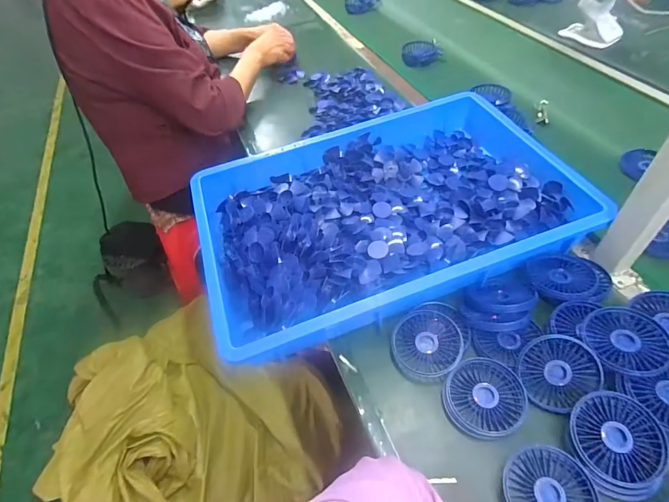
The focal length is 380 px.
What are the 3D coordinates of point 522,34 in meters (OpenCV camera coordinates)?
(0.511, -0.587, 1.023)

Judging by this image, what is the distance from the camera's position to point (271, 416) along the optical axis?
100.0 cm

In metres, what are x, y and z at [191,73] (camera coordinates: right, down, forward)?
(-0.302, -0.373, 0.797)

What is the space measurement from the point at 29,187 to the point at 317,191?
202.2 cm

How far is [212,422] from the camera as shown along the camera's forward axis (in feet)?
3.167

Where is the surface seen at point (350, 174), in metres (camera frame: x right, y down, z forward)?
(0.029, -0.136, 0.674)

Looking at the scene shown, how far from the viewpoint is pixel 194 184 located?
2.074 feet

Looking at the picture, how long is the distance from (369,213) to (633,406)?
40.4cm

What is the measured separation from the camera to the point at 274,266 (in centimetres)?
55.4

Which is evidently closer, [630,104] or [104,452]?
[630,104]

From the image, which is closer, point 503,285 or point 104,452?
point 503,285

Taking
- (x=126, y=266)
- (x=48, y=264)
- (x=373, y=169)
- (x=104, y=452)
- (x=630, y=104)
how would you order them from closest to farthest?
(x=373, y=169), (x=630, y=104), (x=104, y=452), (x=126, y=266), (x=48, y=264)

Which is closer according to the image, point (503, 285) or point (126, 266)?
point (503, 285)

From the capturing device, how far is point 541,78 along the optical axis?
36.18 inches

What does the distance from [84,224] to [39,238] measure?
175mm

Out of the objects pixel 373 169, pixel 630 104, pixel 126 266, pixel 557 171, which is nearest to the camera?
pixel 557 171

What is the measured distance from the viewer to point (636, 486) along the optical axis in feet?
1.251

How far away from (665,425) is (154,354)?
1098 mm

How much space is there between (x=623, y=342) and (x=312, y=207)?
451mm

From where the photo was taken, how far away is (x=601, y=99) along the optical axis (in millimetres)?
800

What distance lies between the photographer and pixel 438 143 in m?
0.740

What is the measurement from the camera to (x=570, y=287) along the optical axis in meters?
0.508

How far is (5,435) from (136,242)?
70.0 centimetres
